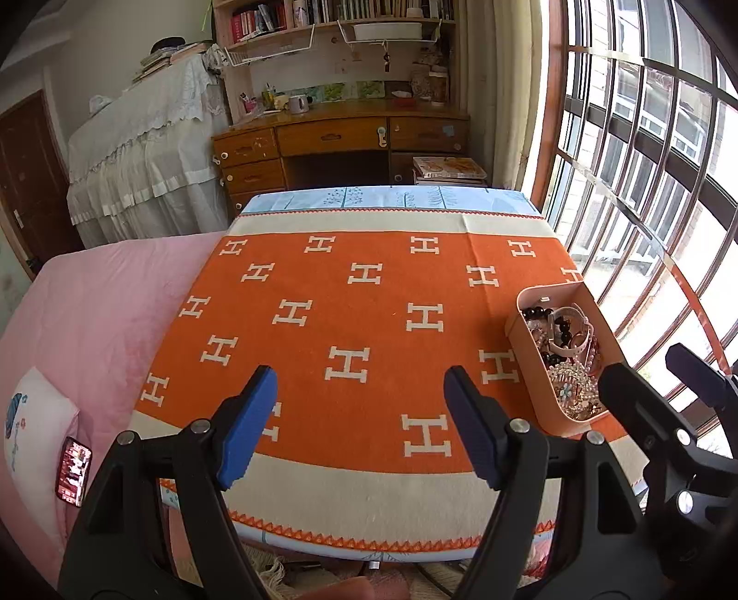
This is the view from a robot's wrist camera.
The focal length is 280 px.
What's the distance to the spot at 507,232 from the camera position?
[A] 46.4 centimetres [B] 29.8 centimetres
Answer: [A] 46.4 centimetres
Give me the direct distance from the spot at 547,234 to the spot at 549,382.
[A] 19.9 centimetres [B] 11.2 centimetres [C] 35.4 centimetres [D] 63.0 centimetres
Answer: [C] 35.4 centimetres
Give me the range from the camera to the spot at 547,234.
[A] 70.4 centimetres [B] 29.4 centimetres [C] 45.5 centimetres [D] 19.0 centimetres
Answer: [C] 45.5 centimetres
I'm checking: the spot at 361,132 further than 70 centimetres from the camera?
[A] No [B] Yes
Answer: [B] Yes
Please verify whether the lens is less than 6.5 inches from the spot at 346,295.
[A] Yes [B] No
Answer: [B] No
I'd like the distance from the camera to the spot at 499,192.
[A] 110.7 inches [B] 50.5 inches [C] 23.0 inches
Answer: [C] 23.0 inches
